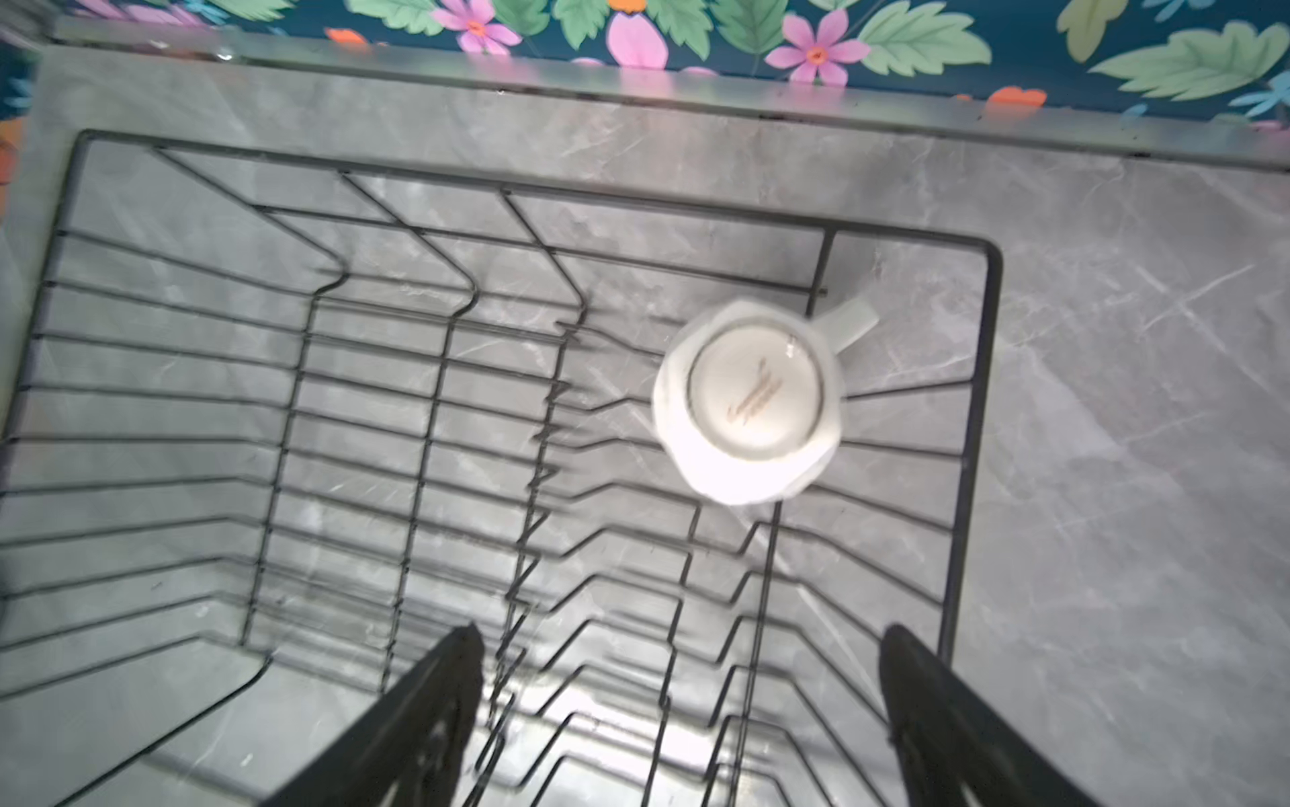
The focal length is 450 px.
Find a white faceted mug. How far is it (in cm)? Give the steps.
Pixel: (750, 374)
Edge pixels: (719, 502), (779, 308)
Apparent span = √((779 − 719)² + (502 − 308)²) = 203 px
True span ≈ 6.5 cm
Depth = focal length × true span ÷ apparent span = 450 × 6.5 ÷ 203 = 14.4 cm
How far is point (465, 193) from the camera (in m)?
0.327
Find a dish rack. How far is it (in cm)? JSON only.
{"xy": [333, 452], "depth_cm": 32.5}
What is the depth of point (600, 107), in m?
0.317
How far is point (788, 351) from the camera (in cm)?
15.3
